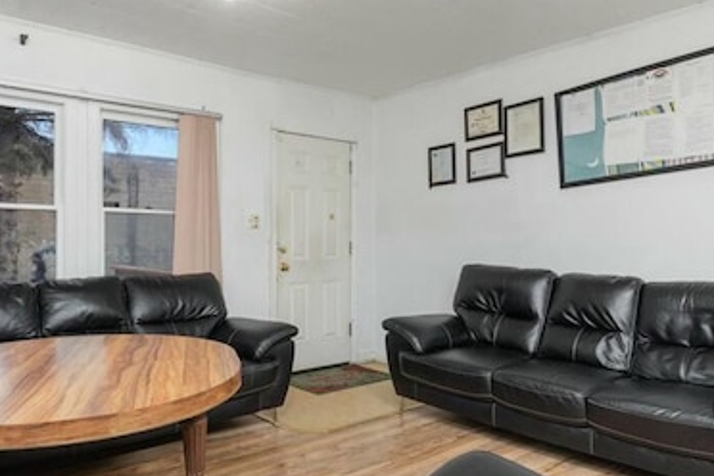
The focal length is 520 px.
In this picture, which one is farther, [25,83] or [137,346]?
[25,83]

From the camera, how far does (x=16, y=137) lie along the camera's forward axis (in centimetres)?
326

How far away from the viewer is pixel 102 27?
3.35 metres

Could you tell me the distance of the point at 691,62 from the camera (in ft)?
11.3

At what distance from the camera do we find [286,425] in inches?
128

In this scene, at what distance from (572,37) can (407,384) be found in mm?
2668

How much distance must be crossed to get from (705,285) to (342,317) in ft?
9.52

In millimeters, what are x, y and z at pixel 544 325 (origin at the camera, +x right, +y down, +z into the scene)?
(1178, 568, 3515)

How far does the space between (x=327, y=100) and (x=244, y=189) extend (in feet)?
4.16

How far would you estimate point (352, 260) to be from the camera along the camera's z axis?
5.18 metres

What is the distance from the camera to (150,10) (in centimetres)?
313

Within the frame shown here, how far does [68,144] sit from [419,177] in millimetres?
2960

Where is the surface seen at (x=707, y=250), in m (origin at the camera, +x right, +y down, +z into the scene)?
(2.07, 0.08, 3.40)

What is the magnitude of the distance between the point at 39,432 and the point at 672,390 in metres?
2.79

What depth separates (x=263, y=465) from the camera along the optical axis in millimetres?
2645

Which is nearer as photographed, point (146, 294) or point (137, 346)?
point (137, 346)

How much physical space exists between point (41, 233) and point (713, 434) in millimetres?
3830

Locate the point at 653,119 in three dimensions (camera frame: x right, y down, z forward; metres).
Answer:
(1.86, -0.74, 3.58)

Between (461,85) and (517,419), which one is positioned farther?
(461,85)

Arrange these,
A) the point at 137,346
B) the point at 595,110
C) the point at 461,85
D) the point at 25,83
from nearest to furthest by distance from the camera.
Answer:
the point at 137,346, the point at 25,83, the point at 595,110, the point at 461,85

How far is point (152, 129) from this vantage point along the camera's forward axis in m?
3.90

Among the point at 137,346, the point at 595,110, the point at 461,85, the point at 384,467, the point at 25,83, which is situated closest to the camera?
the point at 137,346

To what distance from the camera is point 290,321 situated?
4.68 m
